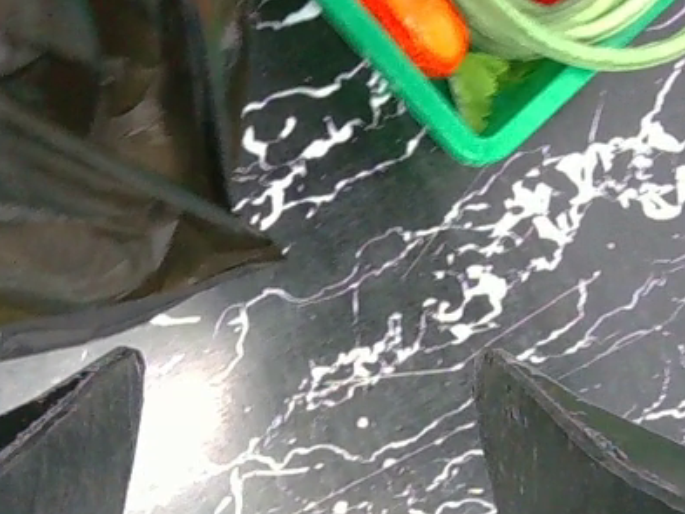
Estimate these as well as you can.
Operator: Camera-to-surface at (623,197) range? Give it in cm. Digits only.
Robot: 39.2
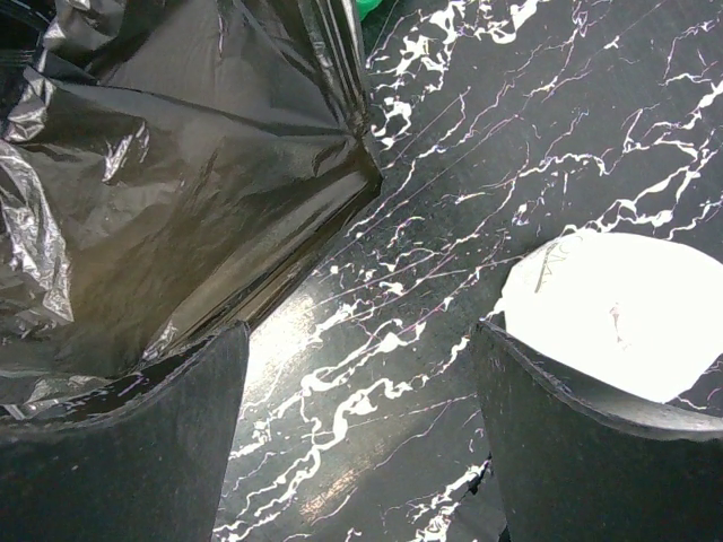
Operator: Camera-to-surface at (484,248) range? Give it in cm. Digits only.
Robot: 38.9
